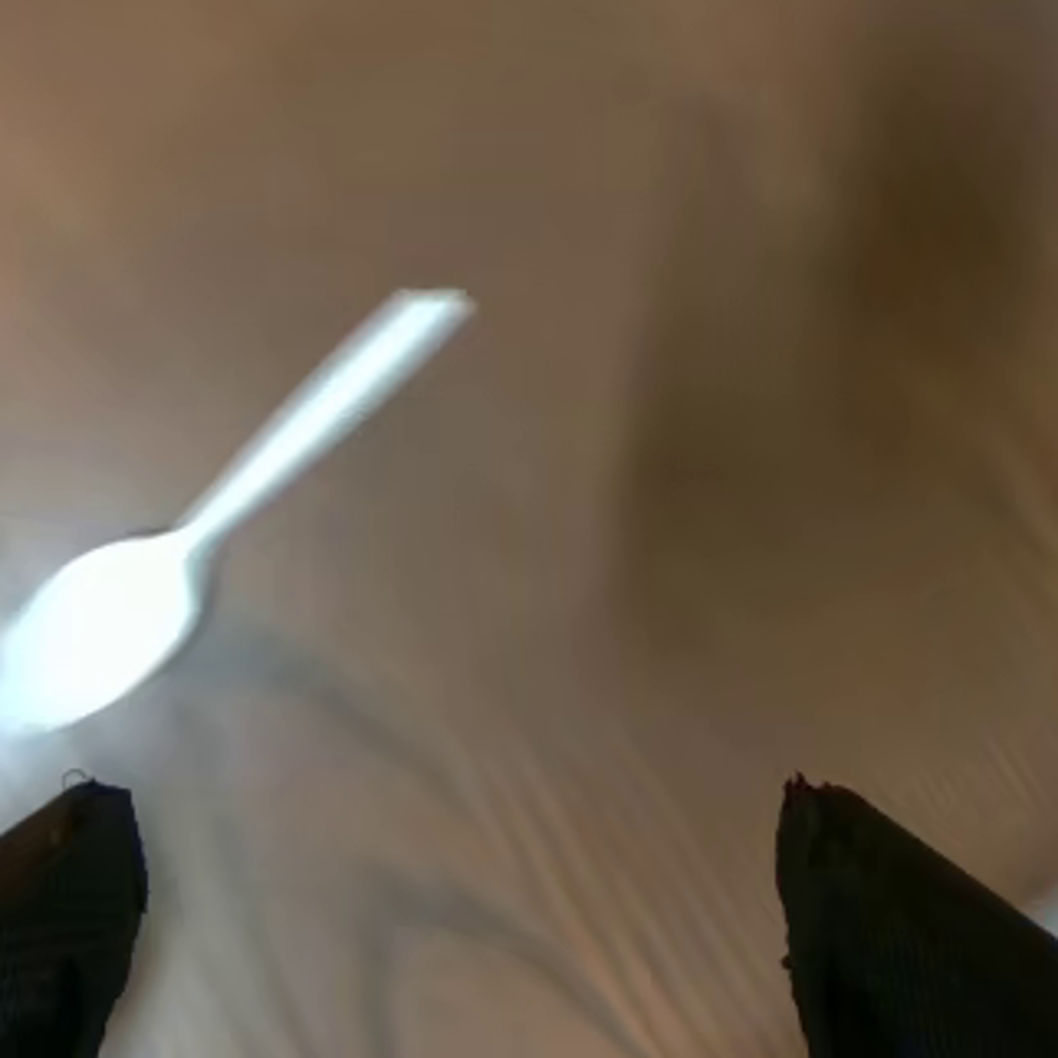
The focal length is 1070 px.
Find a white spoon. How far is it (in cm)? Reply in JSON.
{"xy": [106, 616], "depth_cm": 30.4}
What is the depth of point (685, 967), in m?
0.313
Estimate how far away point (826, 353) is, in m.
0.320
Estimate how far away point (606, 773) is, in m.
0.312
